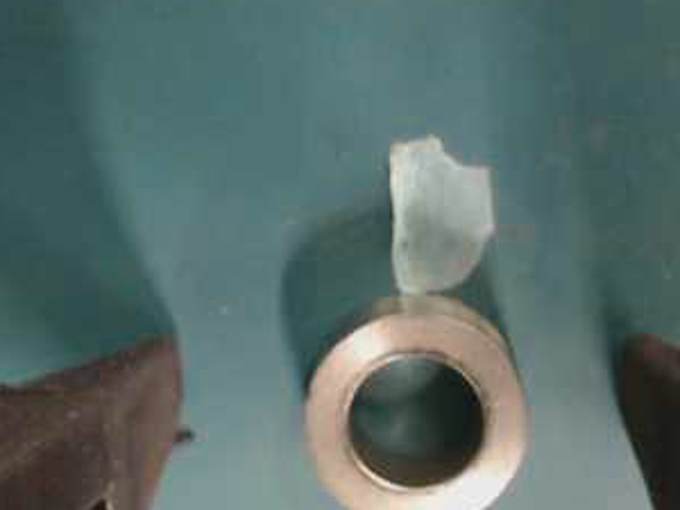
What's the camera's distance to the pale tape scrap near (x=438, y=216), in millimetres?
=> ~147 millimetres.
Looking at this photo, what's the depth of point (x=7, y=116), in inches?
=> ~5.8 inches.
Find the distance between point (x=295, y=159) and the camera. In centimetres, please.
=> ~14.6 centimetres.
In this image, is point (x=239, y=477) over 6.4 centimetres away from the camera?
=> Yes.
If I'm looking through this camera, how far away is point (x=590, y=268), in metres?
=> ~0.147 metres.
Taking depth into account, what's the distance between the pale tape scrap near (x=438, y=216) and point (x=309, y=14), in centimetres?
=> ~2.4 centimetres.
